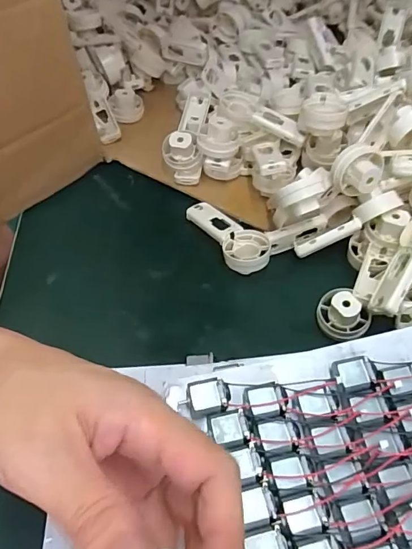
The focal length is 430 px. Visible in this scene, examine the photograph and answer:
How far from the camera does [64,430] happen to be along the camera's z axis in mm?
163

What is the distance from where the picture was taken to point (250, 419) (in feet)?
0.787

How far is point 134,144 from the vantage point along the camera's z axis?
46.8 centimetres

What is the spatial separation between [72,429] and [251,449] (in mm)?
107

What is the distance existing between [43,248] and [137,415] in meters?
0.263

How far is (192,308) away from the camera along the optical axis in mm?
350

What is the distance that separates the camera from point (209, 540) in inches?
5.95

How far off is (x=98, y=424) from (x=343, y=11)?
0.638 metres

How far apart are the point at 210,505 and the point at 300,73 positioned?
44.2cm

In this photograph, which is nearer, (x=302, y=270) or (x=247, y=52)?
(x=302, y=270)

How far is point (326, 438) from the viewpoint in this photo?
233 mm

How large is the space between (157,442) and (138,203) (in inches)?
11.55

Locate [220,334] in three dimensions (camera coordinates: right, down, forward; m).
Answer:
(0.012, 0.047, 0.335)

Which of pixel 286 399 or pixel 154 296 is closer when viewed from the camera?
pixel 286 399

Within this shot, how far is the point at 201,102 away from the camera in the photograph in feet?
1.497

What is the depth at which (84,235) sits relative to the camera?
1.320ft

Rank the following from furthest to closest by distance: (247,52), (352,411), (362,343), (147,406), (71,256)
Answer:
(247,52) > (71,256) > (362,343) > (352,411) > (147,406)

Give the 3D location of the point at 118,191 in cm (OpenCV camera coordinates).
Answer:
(-8.8, -8.4, 43.2)

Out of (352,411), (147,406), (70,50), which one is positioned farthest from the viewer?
(70,50)

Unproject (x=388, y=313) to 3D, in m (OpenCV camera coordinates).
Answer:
(0.125, 0.027, 0.296)

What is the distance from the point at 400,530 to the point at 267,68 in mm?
459

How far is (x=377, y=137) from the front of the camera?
38.4 centimetres
